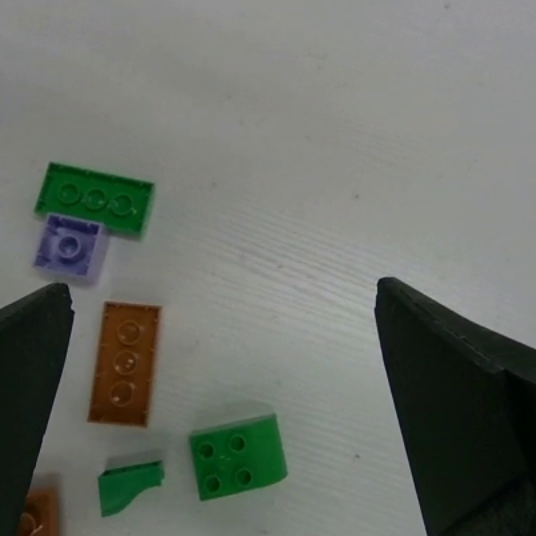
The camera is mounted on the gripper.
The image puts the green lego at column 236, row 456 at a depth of 26.7 cm.
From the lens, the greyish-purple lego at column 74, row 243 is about 29.4 cm away.
